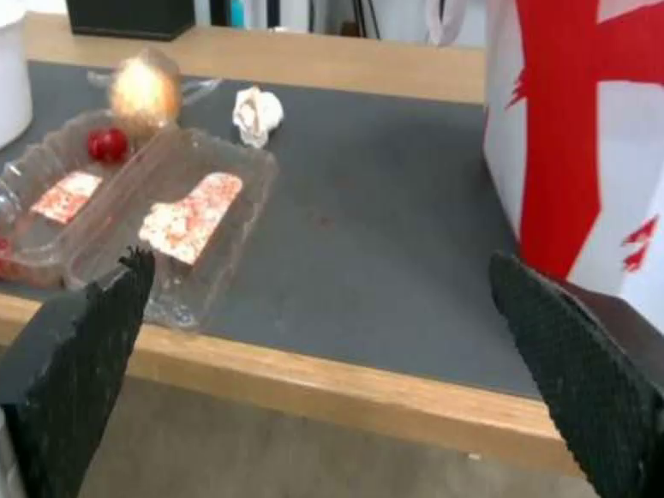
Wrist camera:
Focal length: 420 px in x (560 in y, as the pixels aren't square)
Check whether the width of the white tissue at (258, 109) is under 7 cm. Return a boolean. True
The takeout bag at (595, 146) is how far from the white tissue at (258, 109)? About 32.0 cm apart.
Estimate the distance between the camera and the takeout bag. The camera is 20.7 cm from the takeout bag.
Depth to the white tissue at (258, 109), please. About 45.3 cm from the camera.
